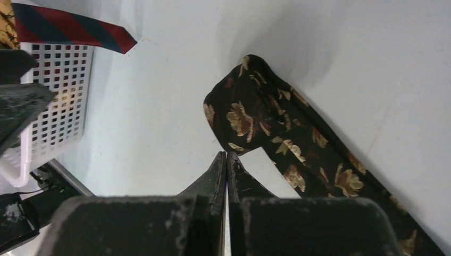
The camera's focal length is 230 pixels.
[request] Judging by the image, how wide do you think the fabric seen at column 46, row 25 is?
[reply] Approximately 1.3 inches.
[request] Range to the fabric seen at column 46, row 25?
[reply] Approximately 9.2 inches.
